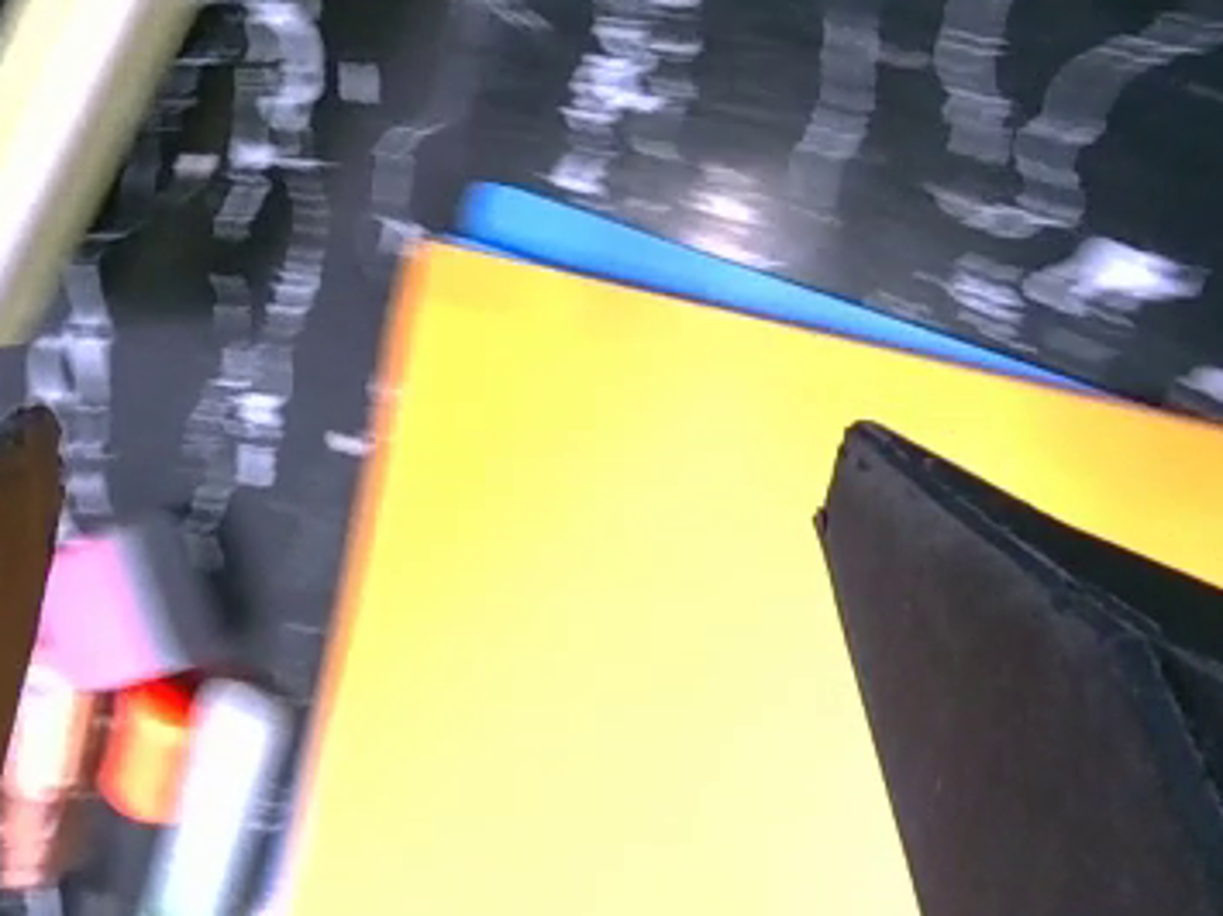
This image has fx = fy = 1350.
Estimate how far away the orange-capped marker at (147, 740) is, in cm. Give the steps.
Physical size ≈ 4.1 cm
Opposite edges: (132, 818), (159, 683)
Apparent size = √((159 − 132)² + (818 − 683)²) = 138 px
Distance = focal length × physical size ÷ apparent size = 1350 × 4.1 ÷ 138 = 40.1 cm
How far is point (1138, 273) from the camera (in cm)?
26.2
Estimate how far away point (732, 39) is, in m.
0.300
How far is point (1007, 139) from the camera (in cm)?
27.2
